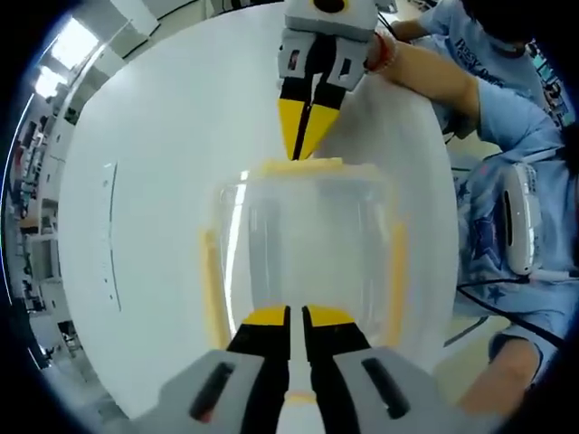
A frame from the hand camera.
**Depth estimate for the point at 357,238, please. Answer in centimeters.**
20.2

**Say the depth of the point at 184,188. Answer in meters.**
0.226

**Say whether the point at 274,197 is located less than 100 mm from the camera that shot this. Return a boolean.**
False

